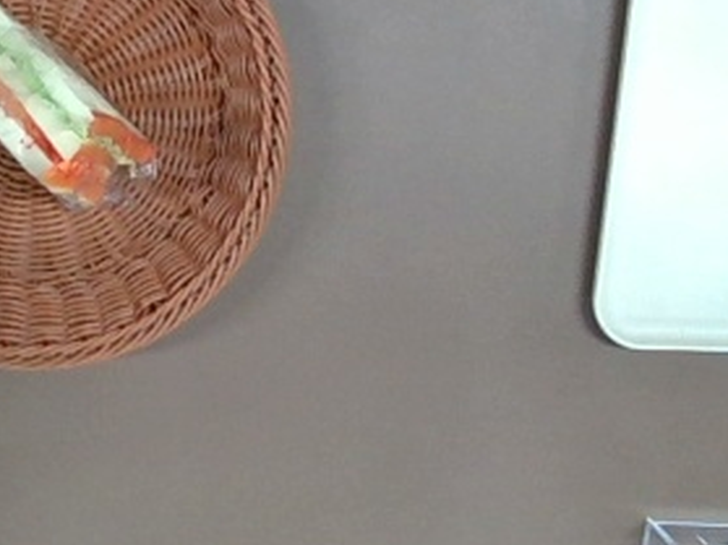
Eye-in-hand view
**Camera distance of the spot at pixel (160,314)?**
575 mm.

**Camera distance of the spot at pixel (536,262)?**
670 mm.

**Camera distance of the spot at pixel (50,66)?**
492 mm.

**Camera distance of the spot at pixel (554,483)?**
714 mm.

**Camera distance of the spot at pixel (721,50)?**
652 mm.

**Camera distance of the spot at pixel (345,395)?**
671 mm.

